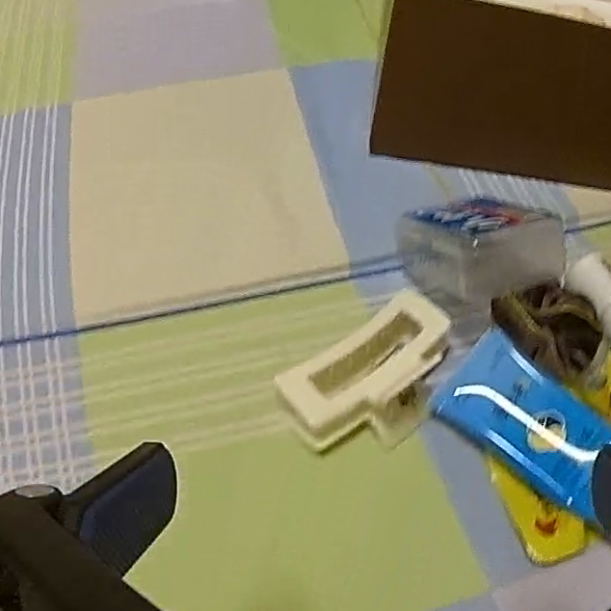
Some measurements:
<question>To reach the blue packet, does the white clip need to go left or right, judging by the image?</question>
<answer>Right</answer>
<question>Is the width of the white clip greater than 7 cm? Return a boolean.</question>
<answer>False</answer>
